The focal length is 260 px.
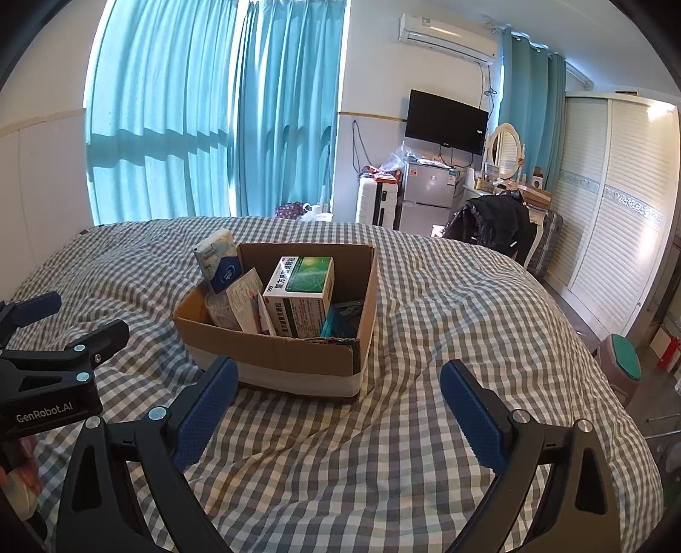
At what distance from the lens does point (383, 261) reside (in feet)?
1.841

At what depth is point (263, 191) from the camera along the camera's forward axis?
2251mm

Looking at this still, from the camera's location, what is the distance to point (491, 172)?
187.6 cm

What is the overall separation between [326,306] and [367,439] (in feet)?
0.543

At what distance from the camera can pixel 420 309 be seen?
0.429 m

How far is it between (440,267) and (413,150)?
178.9cm

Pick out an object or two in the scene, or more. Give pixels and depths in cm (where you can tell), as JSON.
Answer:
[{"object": "small fridge", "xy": [426, 200], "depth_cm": 184.1}, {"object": "wardrobe", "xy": [617, 204]}, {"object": "black jacket", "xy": [494, 221], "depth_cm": 112.2}, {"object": "brown cardboard box", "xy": [273, 353], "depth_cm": 24.1}]

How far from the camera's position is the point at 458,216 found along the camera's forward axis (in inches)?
49.07

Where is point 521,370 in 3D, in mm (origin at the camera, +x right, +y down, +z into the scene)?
(227, 106, 260)

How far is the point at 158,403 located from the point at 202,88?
1932 millimetres

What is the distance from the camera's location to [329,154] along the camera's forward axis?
82.91 inches

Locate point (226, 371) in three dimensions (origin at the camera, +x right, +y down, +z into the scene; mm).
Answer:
(-46, 35, 95)

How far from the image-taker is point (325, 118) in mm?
1956

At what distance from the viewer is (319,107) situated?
188.4 cm

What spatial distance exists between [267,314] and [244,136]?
2.279 m

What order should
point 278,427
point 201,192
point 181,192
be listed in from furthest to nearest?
point 201,192, point 181,192, point 278,427

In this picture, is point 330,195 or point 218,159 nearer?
point 218,159

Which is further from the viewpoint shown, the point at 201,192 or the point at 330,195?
the point at 330,195
